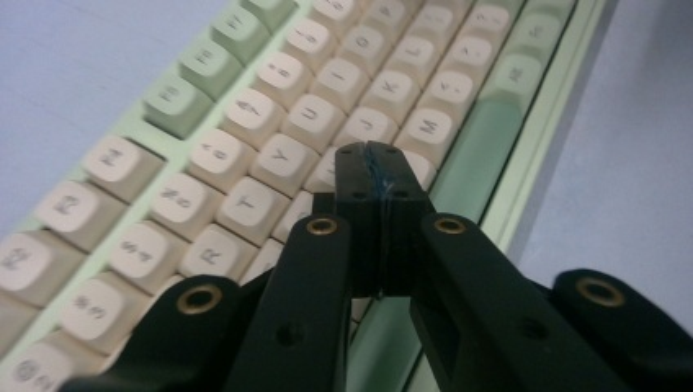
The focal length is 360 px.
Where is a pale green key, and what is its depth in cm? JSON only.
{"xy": [210, 67], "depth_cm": 12.7}
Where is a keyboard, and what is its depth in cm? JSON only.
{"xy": [442, 77], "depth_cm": 12.8}
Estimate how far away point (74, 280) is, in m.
0.105
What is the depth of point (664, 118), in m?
0.148
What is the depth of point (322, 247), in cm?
7.1
